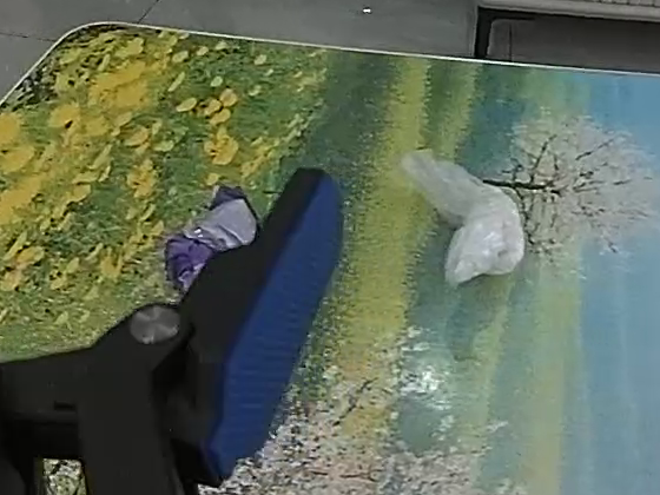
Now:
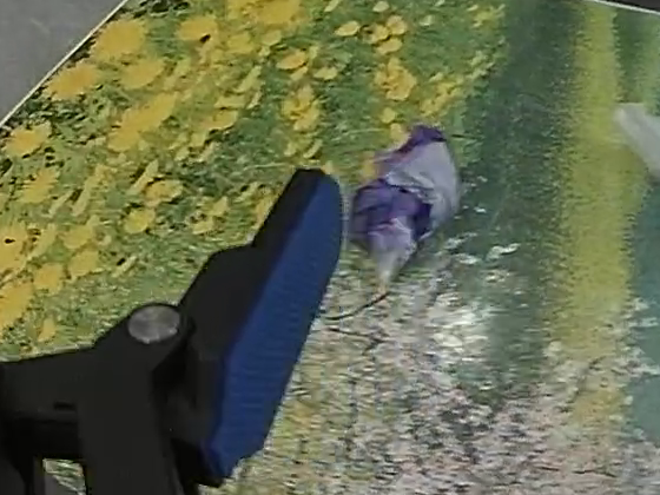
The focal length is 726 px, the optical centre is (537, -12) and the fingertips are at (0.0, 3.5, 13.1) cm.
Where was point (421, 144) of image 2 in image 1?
[224, 201]
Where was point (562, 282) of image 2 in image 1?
[347, 314]
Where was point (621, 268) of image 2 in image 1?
[401, 300]
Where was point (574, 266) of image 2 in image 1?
[357, 300]
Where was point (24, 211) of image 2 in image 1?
out of view
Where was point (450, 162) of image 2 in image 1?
[250, 215]
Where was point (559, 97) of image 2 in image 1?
[365, 150]
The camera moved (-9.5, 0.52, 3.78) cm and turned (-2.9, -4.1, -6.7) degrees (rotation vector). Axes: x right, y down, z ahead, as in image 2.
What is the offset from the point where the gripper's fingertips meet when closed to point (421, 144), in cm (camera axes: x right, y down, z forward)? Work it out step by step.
Match in image 1: (224, 201)
Lens distortion: too large to triangulate
Depth: about 31.2 cm
Right of the camera: about -5.1 cm
Down from the camera: about 6.9 cm
Offset = (right, down, depth) - fingertips = (-5.1, 6.9, 31.2) - (0.0, 3.5, 13.1) = (-5.1, 3.4, 18.1) cm
Would the fingertips close on that exact spot? no
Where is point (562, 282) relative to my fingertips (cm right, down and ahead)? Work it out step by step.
Match in image 1: (347, 314)
Lens distortion: too large to triangulate
Depth: about 28.7 cm
Right of the camera: about 1.1 cm
Down from the camera: about 12.3 cm
Offset = (right, down, depth) - fingertips = (1.1, 12.3, 28.7) - (0.0, 3.5, 13.1) = (1.1, 8.8, 15.6) cm
Would the fingertips close on that exact spot? no
